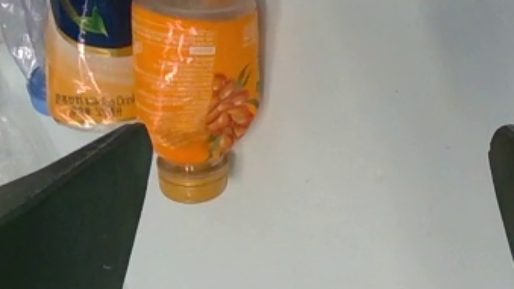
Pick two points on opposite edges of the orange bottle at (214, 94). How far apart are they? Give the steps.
True size ~ 6.4 cm
Opposite edges: (137, 98), (261, 92)
Size in the image = sqrt((261 - 137)**2 + (98 - 92)**2) = 124 px
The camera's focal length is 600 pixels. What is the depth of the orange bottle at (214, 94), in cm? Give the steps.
Depth = focal length * true size / size in the image = 600 * 6.4 / 124 = 31.0 cm
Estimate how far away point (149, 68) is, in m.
0.29
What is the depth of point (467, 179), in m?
0.28
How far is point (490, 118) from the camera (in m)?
0.27
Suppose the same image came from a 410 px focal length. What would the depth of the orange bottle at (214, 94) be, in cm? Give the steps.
Depth = focal length * true size / size in the image = 410 * 6.4 / 124 = 21.2 cm
